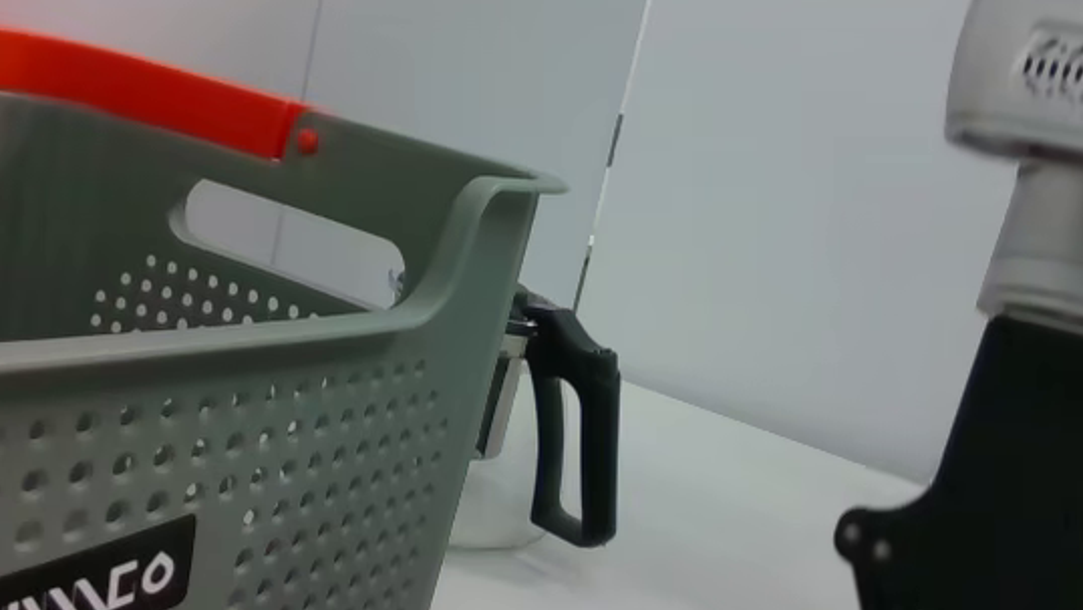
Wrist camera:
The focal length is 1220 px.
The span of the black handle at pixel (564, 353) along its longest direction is 109mm.
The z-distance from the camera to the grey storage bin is 241mm.
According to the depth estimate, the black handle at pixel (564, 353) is 556mm from the camera.
